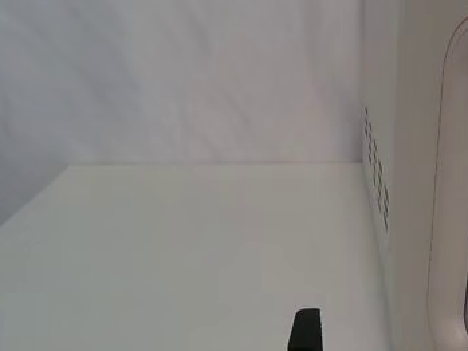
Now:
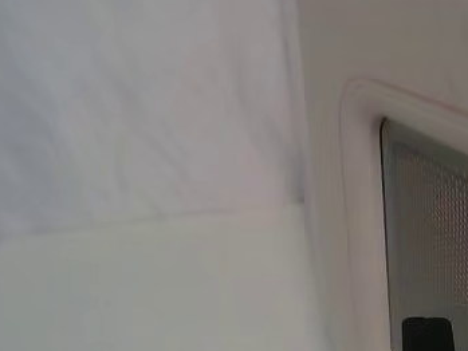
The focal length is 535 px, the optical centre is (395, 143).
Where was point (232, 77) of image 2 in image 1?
[303, 26]
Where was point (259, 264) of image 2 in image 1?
[312, 217]
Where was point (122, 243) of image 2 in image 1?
[179, 180]
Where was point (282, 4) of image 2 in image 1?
out of view
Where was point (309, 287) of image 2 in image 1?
[361, 246]
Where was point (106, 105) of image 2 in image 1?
[177, 41]
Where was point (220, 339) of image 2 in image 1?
[270, 285]
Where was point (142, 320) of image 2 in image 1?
[195, 257]
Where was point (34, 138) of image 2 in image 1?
[104, 67]
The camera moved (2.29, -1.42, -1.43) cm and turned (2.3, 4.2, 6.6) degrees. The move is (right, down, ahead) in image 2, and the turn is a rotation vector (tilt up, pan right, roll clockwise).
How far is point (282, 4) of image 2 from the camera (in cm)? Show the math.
Match in image 1: out of view, so can't triangulate
Estimated depth ≈ 50.8 cm
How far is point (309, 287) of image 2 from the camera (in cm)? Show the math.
Match in image 1: (361, 246)
Lens distortion: small
Corrected for the turn = (361, 246) rotated by (-2.3, -4.2, -6.6) degrees = (335, 275)
Disparity in x = 335 − 309 = 26 px
Pixels from centre = 335 − 395 = -60 px
Depth = (focal length × move right − pixels from centre × move ahead) / disparity = (535 × 2.29 − (-60) × (-1.43)) / 26 = (1225.15 − 85.8) / 26 = 1139.35 / 26 = 43.8 cm
